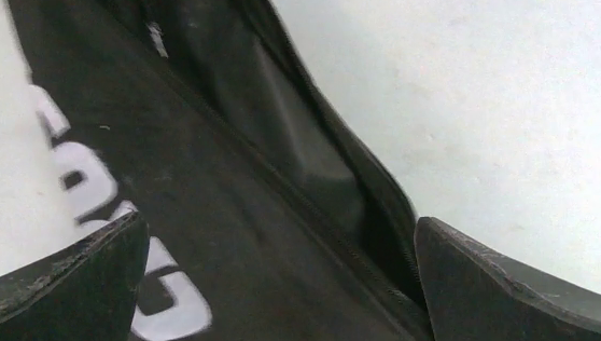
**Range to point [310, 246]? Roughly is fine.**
206 mm

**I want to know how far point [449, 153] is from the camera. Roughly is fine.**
255 mm

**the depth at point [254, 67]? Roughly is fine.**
292 mm

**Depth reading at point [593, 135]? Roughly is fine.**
224 mm

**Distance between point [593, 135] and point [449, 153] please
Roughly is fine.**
67 mm

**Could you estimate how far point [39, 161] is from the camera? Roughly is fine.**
425 mm

